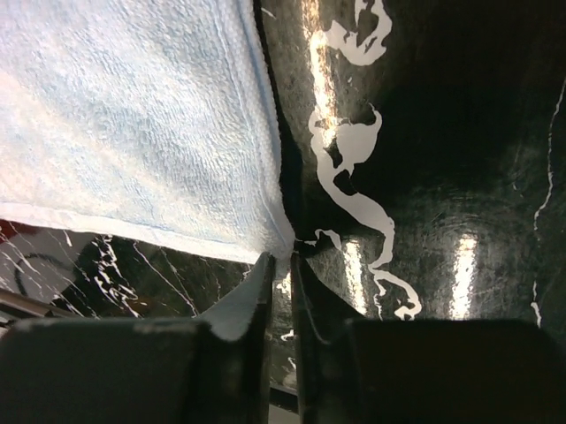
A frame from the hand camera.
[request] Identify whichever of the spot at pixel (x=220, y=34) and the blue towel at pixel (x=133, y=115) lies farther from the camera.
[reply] The blue towel at pixel (x=133, y=115)
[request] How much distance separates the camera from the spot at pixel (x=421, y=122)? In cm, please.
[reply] 9.5 centimeters
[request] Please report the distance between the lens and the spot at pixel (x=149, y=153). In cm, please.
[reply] 14.3 centimeters
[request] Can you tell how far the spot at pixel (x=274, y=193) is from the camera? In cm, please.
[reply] 13.1 centimeters
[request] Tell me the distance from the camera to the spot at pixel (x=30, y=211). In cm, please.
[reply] 22.8 centimeters
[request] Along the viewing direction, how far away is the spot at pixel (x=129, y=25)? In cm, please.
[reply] 11.0 centimeters
